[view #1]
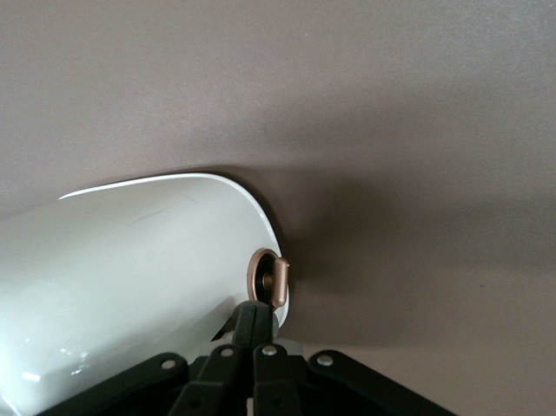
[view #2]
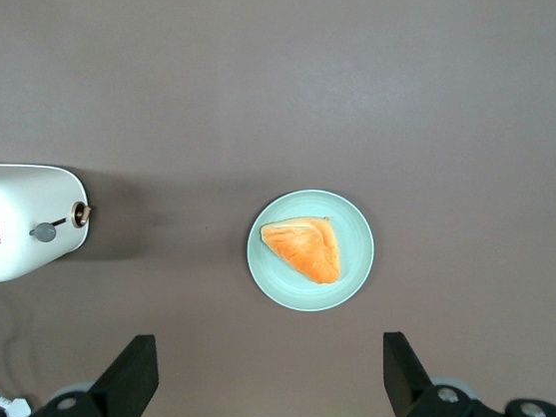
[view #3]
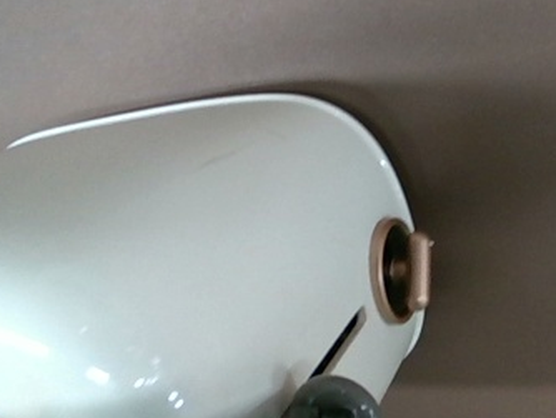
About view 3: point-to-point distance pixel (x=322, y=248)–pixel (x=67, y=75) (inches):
7.3
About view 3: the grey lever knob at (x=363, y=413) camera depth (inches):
6.0
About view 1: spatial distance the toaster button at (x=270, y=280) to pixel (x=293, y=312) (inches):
2.8
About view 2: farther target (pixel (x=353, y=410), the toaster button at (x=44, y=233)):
pixel (x=353, y=410)
